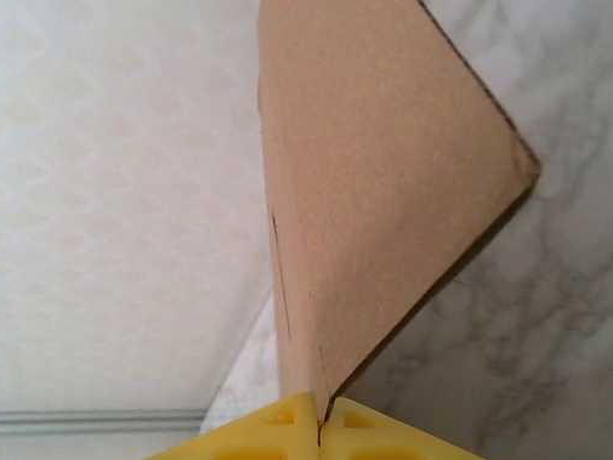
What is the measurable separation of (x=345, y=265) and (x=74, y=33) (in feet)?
1.137

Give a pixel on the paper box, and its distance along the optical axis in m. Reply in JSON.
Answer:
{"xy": [378, 148], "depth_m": 0.076}

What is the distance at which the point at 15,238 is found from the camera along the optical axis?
49.0 centimetres

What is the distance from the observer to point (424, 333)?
29.0 cm

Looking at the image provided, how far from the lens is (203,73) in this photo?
38.4 centimetres

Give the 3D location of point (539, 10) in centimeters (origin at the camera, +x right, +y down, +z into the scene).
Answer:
(11.6, -10.9, 23.4)

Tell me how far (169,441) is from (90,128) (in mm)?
719

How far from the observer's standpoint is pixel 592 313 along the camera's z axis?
7.37 inches

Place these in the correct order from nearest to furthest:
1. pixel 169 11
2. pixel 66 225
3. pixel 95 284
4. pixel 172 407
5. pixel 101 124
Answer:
pixel 169 11 → pixel 101 124 → pixel 66 225 → pixel 95 284 → pixel 172 407

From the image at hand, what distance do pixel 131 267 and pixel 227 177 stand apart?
178 millimetres

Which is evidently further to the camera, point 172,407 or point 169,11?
point 172,407

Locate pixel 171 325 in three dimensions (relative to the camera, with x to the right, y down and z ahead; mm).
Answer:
(-191, 136, 677)

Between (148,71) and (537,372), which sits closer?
(537,372)

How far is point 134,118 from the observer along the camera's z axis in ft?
1.329

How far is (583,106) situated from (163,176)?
0.363 m

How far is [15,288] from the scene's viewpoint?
1.805 ft

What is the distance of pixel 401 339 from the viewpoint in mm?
311

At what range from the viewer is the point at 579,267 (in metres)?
0.195
